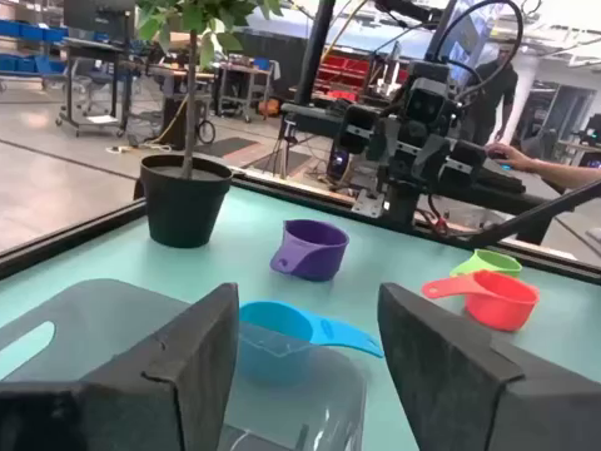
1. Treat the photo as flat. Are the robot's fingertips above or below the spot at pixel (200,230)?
Below
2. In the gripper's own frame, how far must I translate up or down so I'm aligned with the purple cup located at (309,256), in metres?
Down by 0.139 m
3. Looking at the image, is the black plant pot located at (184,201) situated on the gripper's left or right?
Left
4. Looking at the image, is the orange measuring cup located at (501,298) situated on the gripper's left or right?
Right
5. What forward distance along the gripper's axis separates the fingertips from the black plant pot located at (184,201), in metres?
Approximately 0.375 m
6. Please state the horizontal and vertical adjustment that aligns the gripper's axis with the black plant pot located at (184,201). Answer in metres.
Left by 0.118 m, down by 0.079 m
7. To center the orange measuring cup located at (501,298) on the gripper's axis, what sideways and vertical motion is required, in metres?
Right by 0.245 m, down by 0.172 m
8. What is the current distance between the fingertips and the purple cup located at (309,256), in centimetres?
Approximately 37.4 cm
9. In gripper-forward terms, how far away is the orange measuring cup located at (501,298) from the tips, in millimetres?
Approximately 303 mm
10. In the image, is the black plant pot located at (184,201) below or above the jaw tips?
Above
